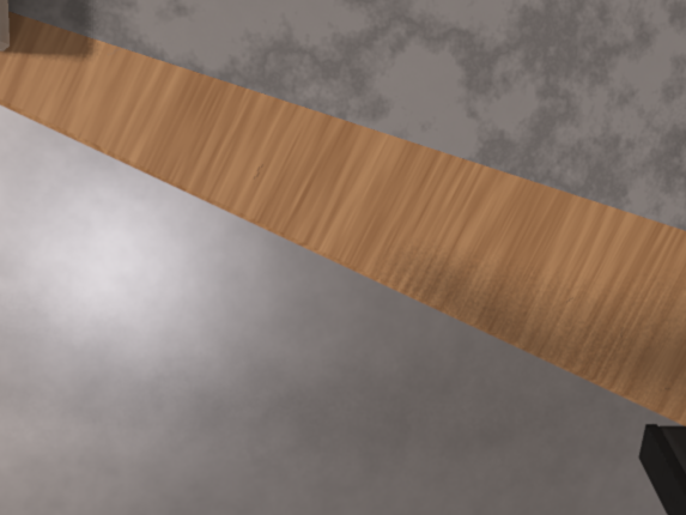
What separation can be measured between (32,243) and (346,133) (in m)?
0.660

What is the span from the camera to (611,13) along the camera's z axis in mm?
290

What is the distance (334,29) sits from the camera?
0.852ft

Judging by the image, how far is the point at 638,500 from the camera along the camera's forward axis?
1.174 metres

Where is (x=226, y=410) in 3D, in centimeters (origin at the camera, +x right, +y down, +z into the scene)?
(-15.3, 20.2, 93.2)

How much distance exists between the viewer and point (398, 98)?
0.272 meters

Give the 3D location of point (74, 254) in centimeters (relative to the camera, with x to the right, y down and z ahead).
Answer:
(-31.6, -0.3, 83.8)

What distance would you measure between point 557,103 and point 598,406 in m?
0.926

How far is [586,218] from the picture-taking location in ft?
1.011

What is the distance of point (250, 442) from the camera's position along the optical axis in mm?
951

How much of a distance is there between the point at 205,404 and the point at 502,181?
712 millimetres

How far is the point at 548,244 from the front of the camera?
1.002 feet

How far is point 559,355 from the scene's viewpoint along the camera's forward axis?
31.9cm

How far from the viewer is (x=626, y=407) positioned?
44.28 inches

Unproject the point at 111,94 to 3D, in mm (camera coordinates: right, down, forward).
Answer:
(-79, -56, 244)
